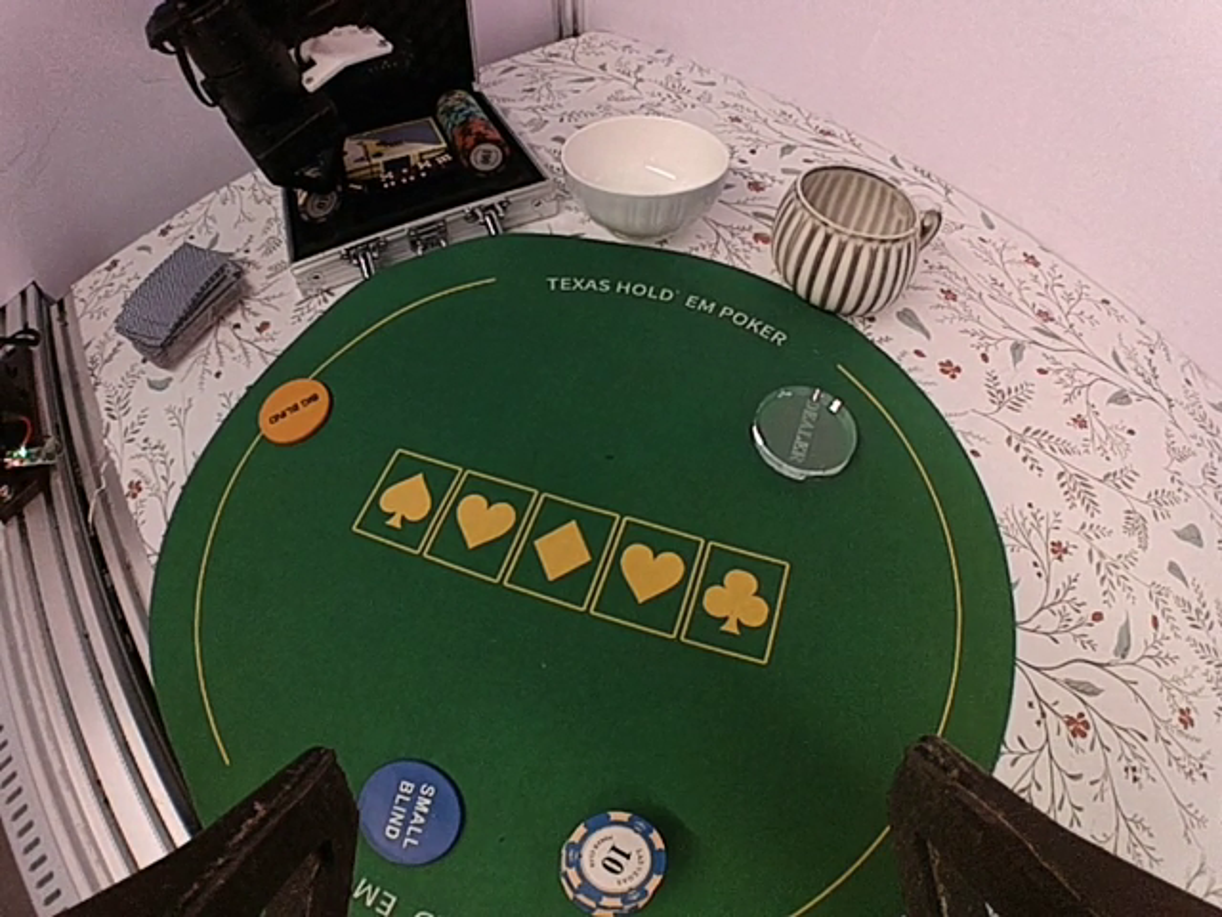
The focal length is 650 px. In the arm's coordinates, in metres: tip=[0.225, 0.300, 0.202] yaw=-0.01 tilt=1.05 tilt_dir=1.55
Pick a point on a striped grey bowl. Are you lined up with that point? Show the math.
Striped grey bowl: pixel (850, 234)
Going straight down, the gripper lands at: (621, 828)
Offset right in the picture ≈ 0.146 m
Offset up in the picture ≈ 0.299 m
Picture right, in the arm's axes = (cos(yaw), sin(yaw)) = (cos(-0.01), sin(-0.01)) = (1.000, -0.010)
Picture up, in the arm's axes = (-sin(yaw), cos(yaw)) = (0.010, 1.000)
Move = offset right × picture right + offset up × picture up = 0.146 × (1.000, -0.010) + 0.299 × (0.010, 1.000) = (0.149, 0.298) m
New position = tip + move = (0.225, 0.300) + (0.149, 0.298) = (0.374, 0.598) m
Distance to move = √(0.149² + 0.298²) = 0.333 m
Lined up (within 0.02 m)? 0.333 ≥ 0.02, so no
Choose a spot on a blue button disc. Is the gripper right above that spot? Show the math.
Blue button disc: pixel (409, 801)
Going straight down, the gripper lands at: (621, 828)
Offset right in the picture ≈ -0.093 m
Offset up in the picture ≈ 0.010 m
Picture right, in the arm's axes = (cos(yaw), sin(yaw)) = (cos(-0.01), sin(-0.01)) = (1.000, -0.010)
Picture up, in the arm's axes = (-sin(yaw), cos(yaw)) = (0.010, 1.000)
Move = offset right × picture right + offset up × picture up = -0.093 × (1.000, -0.010) + 0.010 × (0.010, 1.000) = (-0.093, 0.011) m
New position = tip + move = (0.225, 0.300) + (-0.093, 0.011) = (0.132, 0.311) m
Distance to move = √((-0.093)² + 0.011²) = 0.094 m
Lined up (within 0.02 m)? 0.094 ≥ 0.02, so no
